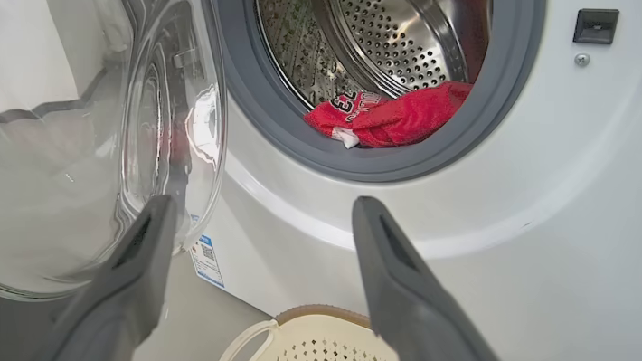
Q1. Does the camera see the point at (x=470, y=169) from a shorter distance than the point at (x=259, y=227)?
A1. yes

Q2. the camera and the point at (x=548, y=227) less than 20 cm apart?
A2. no

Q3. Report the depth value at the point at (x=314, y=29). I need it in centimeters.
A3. 79.0 cm

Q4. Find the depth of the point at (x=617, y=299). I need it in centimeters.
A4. 37.4 cm

